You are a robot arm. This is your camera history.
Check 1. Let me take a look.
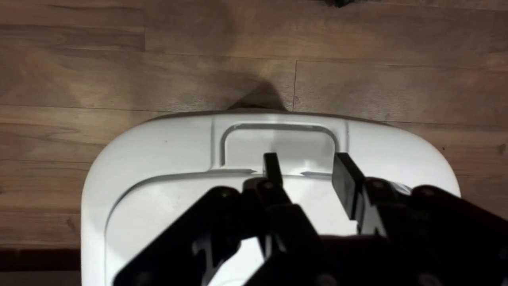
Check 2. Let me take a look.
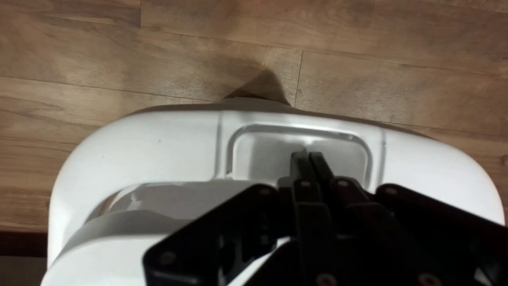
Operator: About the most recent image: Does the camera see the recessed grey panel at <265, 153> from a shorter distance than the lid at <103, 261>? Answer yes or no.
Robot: no
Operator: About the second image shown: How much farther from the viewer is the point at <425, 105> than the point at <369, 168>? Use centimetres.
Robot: 57.7
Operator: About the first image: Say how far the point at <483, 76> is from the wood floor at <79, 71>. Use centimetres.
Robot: 106.9
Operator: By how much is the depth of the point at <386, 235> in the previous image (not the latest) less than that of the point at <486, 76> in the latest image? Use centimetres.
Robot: 65.4
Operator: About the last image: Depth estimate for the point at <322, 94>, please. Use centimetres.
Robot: 73.9
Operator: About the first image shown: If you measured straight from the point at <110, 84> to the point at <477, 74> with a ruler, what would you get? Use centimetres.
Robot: 97.5
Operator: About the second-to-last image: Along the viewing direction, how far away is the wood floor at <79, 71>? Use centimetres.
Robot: 76.2
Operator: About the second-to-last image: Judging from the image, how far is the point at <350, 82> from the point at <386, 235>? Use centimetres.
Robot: 74.4
